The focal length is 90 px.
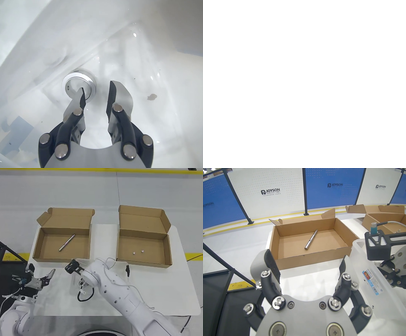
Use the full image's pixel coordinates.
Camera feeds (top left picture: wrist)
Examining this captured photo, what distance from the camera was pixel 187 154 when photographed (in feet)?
0.701

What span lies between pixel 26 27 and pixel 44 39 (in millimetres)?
27

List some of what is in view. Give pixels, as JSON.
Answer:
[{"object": "clear plastic bin", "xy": [36, 39]}]

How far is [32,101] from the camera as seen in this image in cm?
17.1

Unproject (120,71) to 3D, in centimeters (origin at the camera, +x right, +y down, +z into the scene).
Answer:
(2.8, -1.8, 13.6)

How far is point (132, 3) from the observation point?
0.322 ft

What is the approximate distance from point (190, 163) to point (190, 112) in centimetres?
21.2

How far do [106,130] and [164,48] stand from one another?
182 millimetres

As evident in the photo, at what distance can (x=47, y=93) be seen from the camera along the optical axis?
0.162 meters

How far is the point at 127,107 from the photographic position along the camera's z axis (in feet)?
0.302

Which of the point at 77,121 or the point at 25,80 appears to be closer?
the point at 77,121

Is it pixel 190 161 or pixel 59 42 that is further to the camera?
pixel 190 161

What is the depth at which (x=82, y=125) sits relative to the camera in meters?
0.087

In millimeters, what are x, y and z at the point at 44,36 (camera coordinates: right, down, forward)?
(-78, -64, 117)

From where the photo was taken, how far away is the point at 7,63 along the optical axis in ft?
0.440

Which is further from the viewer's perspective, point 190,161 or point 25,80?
point 190,161

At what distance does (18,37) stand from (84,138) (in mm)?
227

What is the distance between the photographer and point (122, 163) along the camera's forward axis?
0.177 ft
